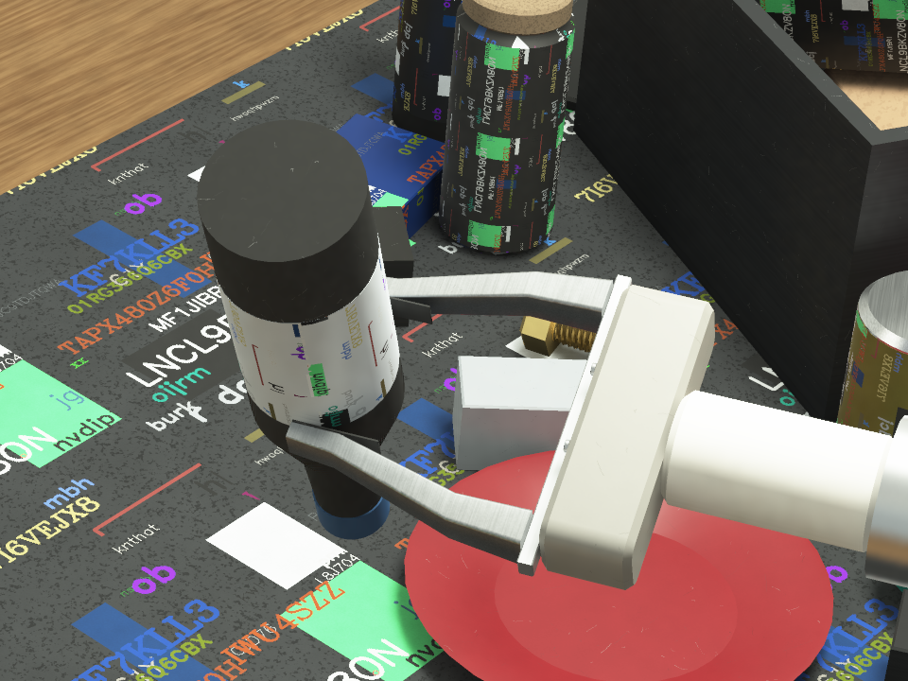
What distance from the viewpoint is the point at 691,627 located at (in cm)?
150.9

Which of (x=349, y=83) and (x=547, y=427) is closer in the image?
(x=547, y=427)

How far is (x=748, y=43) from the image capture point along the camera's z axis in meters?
1.652

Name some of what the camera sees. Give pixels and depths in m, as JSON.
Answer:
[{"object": "bottle", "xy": [305, 297], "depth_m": 1.139}]

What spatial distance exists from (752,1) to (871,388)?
0.754 ft

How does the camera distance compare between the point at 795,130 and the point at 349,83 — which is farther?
the point at 349,83

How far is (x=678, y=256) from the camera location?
1771 mm

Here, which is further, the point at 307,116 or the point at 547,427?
the point at 307,116

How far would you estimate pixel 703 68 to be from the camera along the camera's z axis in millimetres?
1704

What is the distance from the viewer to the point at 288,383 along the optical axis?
1189mm

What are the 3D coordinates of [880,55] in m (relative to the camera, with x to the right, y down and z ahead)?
(0.229, -0.153, 1.745)

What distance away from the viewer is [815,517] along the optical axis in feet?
3.839

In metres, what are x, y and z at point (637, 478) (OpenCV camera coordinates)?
(0.066, 0.050, 1.176)

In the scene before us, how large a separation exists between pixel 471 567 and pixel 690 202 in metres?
0.309

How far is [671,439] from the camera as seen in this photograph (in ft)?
3.873

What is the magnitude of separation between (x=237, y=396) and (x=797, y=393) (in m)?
0.287

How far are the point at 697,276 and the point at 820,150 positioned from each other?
0.558 ft

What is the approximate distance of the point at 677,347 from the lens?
47.38 inches
